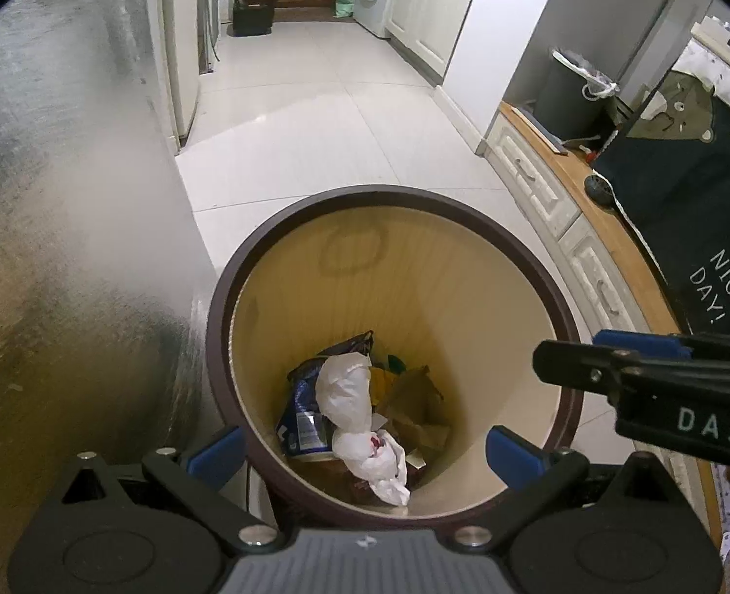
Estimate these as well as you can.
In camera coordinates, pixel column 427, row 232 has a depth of 31.1 cm.
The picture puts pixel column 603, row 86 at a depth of 79.3 cm.
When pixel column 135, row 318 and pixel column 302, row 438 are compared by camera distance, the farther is pixel column 302, row 438.
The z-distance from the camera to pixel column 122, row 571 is 3.7 cm.
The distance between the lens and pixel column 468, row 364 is 36.3 cm.
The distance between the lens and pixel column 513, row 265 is 27.9 cm.
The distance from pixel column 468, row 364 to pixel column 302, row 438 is 18.4 cm.
